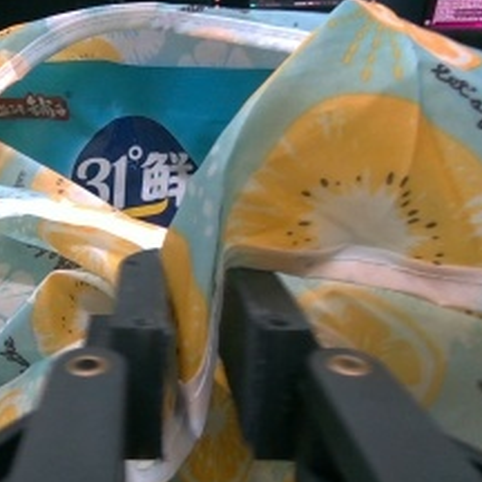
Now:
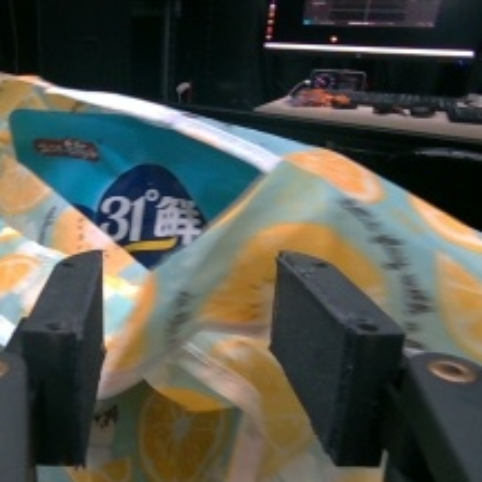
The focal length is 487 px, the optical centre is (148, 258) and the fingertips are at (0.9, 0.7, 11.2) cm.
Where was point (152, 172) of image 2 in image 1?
[134, 126]
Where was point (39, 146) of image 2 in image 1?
out of view
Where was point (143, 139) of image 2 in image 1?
[121, 85]
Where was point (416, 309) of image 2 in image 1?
out of view
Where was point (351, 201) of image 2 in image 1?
[444, 67]
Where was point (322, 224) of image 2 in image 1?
[406, 98]
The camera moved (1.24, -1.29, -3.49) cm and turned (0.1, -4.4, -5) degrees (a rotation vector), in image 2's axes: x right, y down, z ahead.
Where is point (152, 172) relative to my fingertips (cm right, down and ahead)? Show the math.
In image 1: (134, 126)
Lens distortion: small
With the camera's turn undone = (134, 126) rotated by (-0.1, 4.4, 5) degrees = (183, 128)
Parallax in y = 128 - 172 = -44 px
Pixels from centre = 128 - 258 = -130 px
Depth = (focal length * move down - pixels from centre * move ahead) / parallax = (487 * (-1.29) - (-130) * (-3.49)) / (-44) = (-628.23 - 453.7) / (-44) = -1081.93 / (-44) = 24.6 cm
Right of the camera = (x - centre x) * depth / focal length = (152 - 148) * 24.6 / 487 = 0.2 cm
Down from the camera = (y - centre y) * depth / focal length = (172 - 258) * 24.6 / 487 = -4.3 cm
Offset = (right, down, depth) - fingertips = (0.2, -4.3, 24.6) - (0.9, 0.7, 11.2) = (-0.7, -5.0, 13.4) cm
Between the fingers? no
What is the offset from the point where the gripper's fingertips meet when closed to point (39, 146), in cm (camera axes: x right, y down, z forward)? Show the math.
In image 1: out of view, so can't triangulate
Estimated depth ≈ 26.9 cm
Right of the camera = (x - centre x) * depth / focal length = (39 - 148) * 26.9 / 487 = -6.0 cm
Down from the camera = (y - centre y) * depth / focal length = (146 - 258) * 26.9 / 487 = -6.2 cm
Offset = (right, down, depth) - fingertips = (-6.0, -6.2, 26.9) - (0.9, 0.7, 11.2) = (-6.9, -6.9, 15.7) cm
Between the fingers? no
